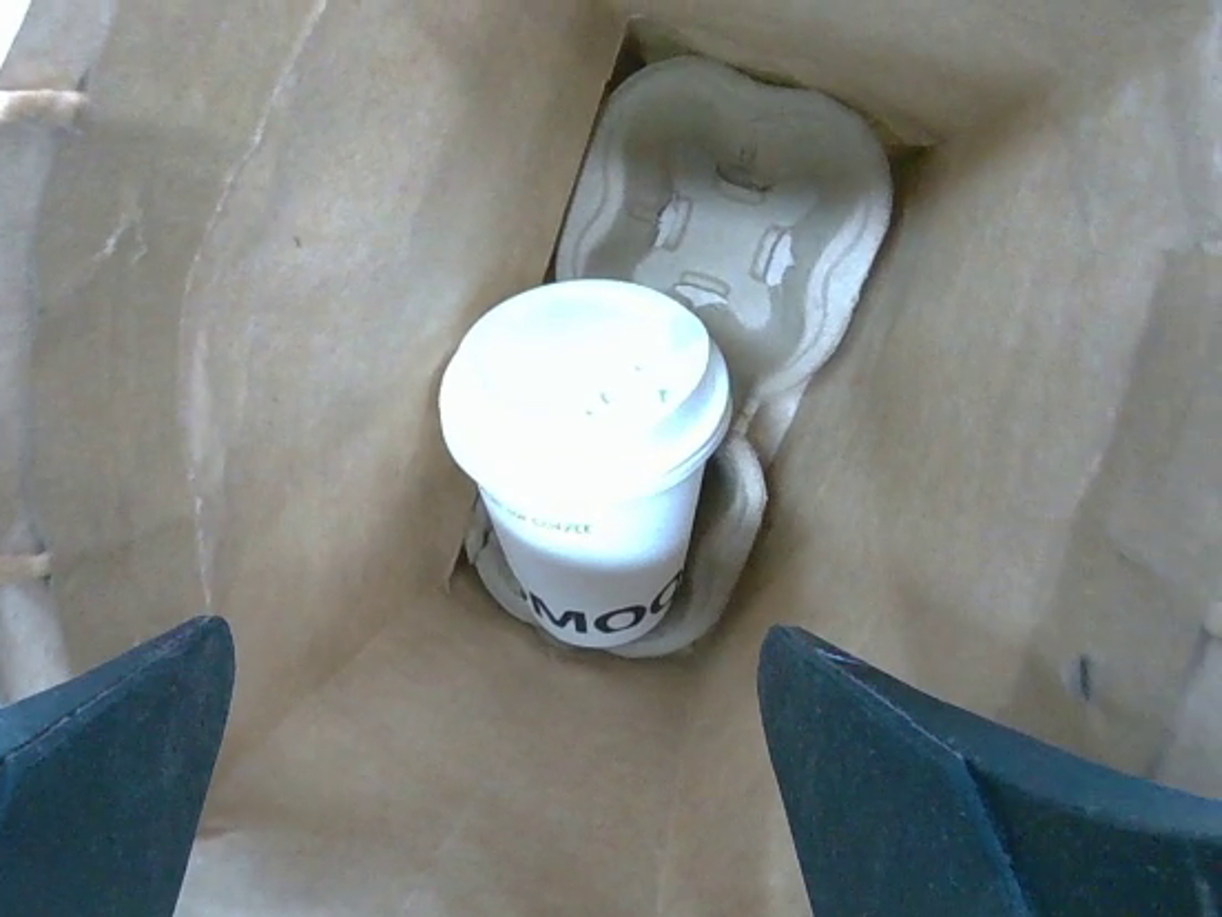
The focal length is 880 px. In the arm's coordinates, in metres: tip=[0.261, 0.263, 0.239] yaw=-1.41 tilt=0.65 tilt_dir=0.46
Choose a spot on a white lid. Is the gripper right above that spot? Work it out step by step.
White lid: pixel (585, 388)
Where the gripper would land: (574, 508)
Error right in the image: about 0.001 m
Error up in the image: about 0.032 m
Image right, in the arm's axes = (cos(yaw), sin(yaw)) = (cos(-1.41), sin(-1.41)) = (0.160, -0.987)
Image up, in the arm's axes = (-sin(yaw), cos(yaw)) = (0.987, 0.160)
Move = error right * image right + error up * image up = 0.001 * (0.160, -0.987) + 0.032 * (0.987, 0.160) = (0.032, 0.004) m
Goal = tip + move = (0.261, 0.263) + (0.032, 0.004) = (0.293, 0.267) m
Distance to move = sqrt(0.032^2 + 0.004^2) = 0.032 m
Lined up (within 0.02 m)? 0.032 >= 0.02, so no
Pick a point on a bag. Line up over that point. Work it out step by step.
Bag: pixel (485, 842)
Where the gripper would land: (574, 508)
Error right in the image: about -0.008 m
Error up in the image: about -0.061 m
Image right, in the arm's axes = (cos(yaw), sin(yaw)) = (cos(-1.41), sin(-1.41)) = (0.160, -0.987)
Image up, in the arm's axes = (-sin(yaw), cos(yaw)) = (0.987, 0.160)
Move = error right * image right + error up * image up = -0.008 * (0.160, -0.987) + (-0.061) * (0.987, 0.160) = (-0.061, -0.002) m
Goal = tip + move = (0.261, 0.263) + (-0.061, -0.002) = (0.200, 0.261) m
Distance to move = sqrt((-0.061)^2 + (-0.002)^2) = 0.061 m
Lined up to begin with (within 0.02 m)? 0.061 >= 0.02, so no
